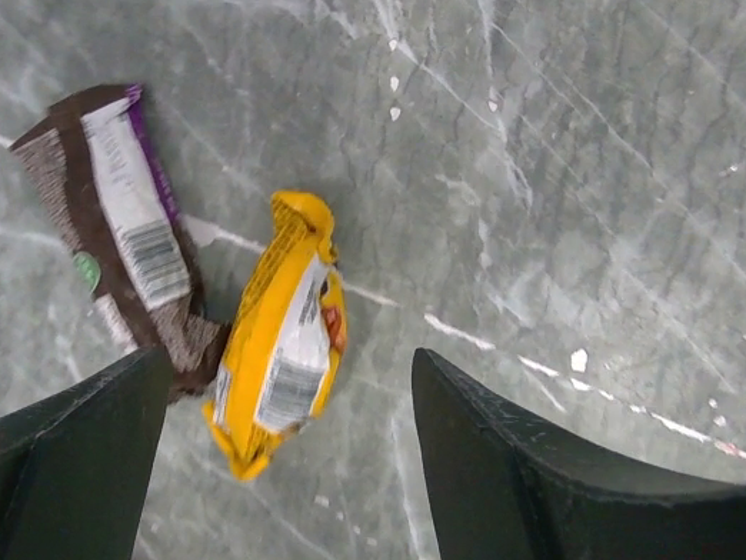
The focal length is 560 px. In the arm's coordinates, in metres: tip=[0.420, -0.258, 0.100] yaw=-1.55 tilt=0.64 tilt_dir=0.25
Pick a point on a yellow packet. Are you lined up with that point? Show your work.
Yellow packet: pixel (286, 347)
Going straight down, the gripper lands at: (348, 298)
Offset right in the picture: about -0.019 m
Offset up in the picture: about -0.013 m
Picture right, in the arm's axes = (cos(yaw), sin(yaw)) = (cos(-1.55), sin(-1.55)) = (0.021, -1.000)
Picture up, in the arm's axes = (-sin(yaw), cos(yaw)) = (1.000, 0.021)
Move = offset right * picture right + offset up * picture up = -0.019 * (0.021, -1.000) + (-0.013) * (1.000, 0.021) = (-0.013, 0.019) m
Target = tip + move = (0.420, -0.258) + (-0.013, 0.019) = (0.407, -0.239) m
Distance to move = sqrt((-0.013)^2 + 0.019^2) = 0.023 m
Lined up (within 0.02 m)? 0.023 >= 0.02, so no
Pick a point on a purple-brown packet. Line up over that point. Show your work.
Purple-brown packet: pixel (95, 170)
Going straight down, the gripper lands at: (348, 298)
Offset right in the picture: about -0.097 m
Offset up in the picture: about 0.049 m
Picture right, in the arm's axes = (cos(yaw), sin(yaw)) = (cos(-1.55), sin(-1.55)) = (0.021, -1.000)
Picture up, in the arm's axes = (-sin(yaw), cos(yaw)) = (1.000, 0.021)
Move = offset right * picture right + offset up * picture up = -0.097 * (0.021, -1.000) + 0.049 * (1.000, 0.021) = (0.047, 0.098) m
Target = tip + move = (0.420, -0.258) + (0.047, 0.098) = (0.467, -0.160) m
Distance to move = sqrt(0.047^2 + 0.098^2) = 0.109 m
Lined up to begin with (within 0.02 m)? 0.109 >= 0.02, so no
